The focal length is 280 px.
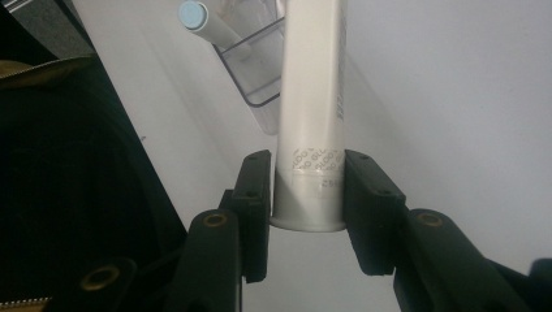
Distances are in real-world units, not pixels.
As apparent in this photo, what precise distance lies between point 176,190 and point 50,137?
0.12 metres

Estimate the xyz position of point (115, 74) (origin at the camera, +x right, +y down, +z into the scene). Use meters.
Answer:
(-0.150, -0.076, 0.262)

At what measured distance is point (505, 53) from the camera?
0.24m

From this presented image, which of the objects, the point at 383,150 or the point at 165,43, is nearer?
the point at 383,150

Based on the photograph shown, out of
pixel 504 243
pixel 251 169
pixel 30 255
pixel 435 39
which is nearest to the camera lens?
pixel 251 169

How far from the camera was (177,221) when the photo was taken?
9.72 inches

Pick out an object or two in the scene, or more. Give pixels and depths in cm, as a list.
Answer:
- white tube (310, 109): 9.1 cm

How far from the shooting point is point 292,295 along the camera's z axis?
0.23 m

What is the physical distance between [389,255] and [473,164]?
0.682 feet

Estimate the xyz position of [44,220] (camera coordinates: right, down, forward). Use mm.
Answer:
(-172, 48, 209)

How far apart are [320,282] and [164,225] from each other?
14.1 centimetres

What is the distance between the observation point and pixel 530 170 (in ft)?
0.75

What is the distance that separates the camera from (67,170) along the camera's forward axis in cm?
23.6

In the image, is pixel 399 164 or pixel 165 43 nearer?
pixel 399 164

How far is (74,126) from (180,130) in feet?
0.35

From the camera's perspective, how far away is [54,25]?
3.203 ft

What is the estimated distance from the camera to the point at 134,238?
0.775 ft

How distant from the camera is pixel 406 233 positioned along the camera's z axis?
0.07 meters
